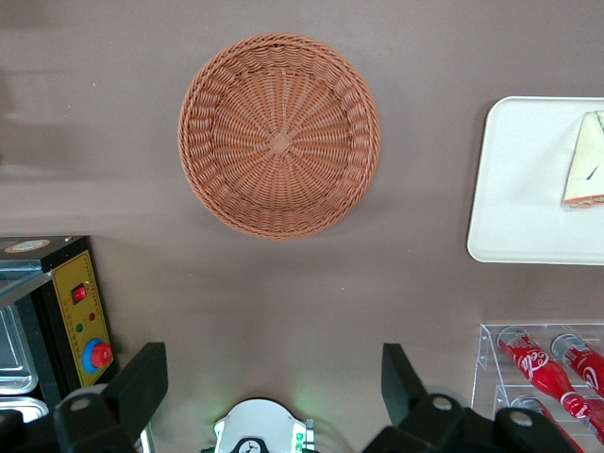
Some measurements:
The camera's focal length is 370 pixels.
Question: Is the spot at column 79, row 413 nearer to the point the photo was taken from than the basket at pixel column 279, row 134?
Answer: Yes.

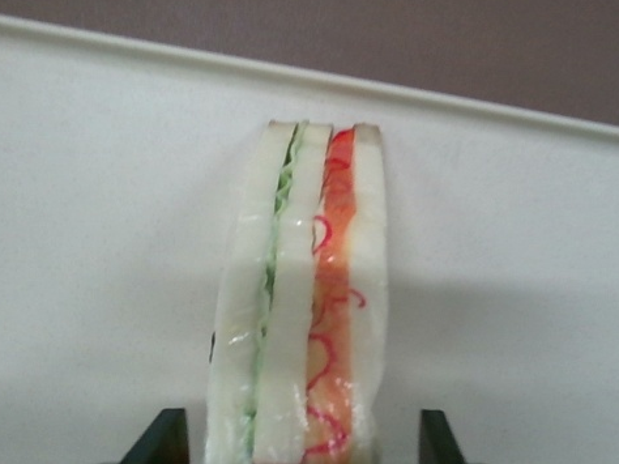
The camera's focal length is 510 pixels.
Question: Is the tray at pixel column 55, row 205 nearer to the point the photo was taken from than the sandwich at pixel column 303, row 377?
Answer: No.

